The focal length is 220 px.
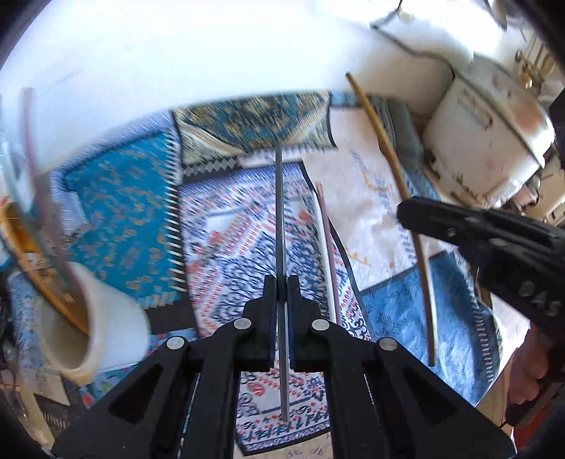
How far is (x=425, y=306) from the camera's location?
116 millimetres

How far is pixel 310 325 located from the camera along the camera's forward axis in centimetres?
7.8

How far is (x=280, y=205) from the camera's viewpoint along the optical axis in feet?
0.475

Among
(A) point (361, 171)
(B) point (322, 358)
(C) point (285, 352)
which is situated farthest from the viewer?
(A) point (361, 171)

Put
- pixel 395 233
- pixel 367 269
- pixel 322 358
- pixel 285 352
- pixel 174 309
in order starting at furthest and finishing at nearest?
pixel 395 233 > pixel 367 269 > pixel 174 309 > pixel 285 352 > pixel 322 358

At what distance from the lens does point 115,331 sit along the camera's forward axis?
4.39 inches

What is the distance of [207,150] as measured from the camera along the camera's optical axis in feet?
0.957

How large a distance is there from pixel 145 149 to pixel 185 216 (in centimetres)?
14.8

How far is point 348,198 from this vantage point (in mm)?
282

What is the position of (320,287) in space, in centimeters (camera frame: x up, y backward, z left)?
(-6.3, -22.0, -3.9)

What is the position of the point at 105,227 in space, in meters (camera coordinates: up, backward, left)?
(0.000, -0.213, 0.232)

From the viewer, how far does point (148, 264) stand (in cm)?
20.4

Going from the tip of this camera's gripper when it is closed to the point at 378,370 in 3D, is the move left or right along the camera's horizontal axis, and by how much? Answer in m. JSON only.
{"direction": "right", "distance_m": 0.033}

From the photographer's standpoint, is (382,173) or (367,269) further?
(382,173)

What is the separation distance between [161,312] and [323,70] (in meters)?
0.381

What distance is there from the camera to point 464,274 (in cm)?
24.9

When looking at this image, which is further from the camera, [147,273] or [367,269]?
[367,269]

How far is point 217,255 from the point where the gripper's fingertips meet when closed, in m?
0.114

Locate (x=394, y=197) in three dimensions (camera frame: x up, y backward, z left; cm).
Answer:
(4.6, -29.4, -16.8)

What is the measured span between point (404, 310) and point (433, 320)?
0.122 m

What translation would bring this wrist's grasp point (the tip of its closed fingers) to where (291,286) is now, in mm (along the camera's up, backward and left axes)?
(5, 22, -4)

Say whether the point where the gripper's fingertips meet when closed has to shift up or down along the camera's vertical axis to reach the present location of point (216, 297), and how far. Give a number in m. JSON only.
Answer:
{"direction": "down", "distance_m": 0.035}

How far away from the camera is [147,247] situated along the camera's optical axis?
8.39 inches

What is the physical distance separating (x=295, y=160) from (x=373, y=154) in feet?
0.497

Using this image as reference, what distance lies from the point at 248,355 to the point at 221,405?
2.5 centimetres

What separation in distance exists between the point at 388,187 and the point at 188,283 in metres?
0.297

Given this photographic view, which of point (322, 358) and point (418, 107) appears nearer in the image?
point (322, 358)
